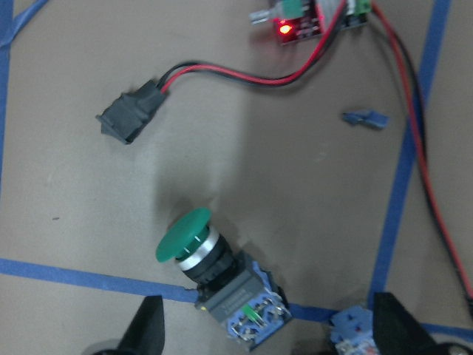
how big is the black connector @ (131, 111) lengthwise 4 centimetres
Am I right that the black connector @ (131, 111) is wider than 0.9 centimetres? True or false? True
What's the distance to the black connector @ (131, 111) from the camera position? 18 centimetres
